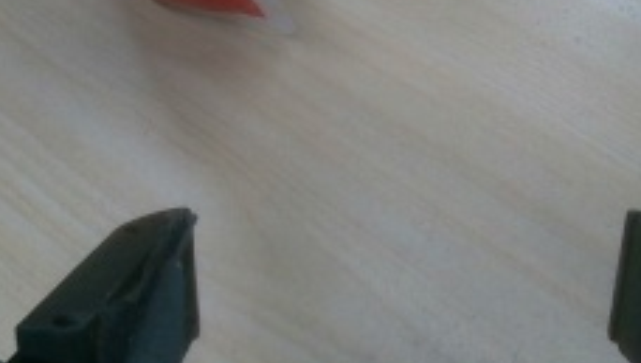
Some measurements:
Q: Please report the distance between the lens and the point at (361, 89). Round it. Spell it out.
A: seventeen centimetres
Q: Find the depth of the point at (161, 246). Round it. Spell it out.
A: nine centimetres
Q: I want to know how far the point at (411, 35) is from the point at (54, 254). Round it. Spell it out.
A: twelve centimetres
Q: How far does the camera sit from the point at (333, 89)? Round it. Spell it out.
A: seventeen centimetres
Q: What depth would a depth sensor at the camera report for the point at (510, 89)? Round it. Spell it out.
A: seventeen centimetres
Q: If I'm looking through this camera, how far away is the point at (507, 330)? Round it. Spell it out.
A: fourteen centimetres
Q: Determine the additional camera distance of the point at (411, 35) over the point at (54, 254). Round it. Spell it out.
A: four centimetres
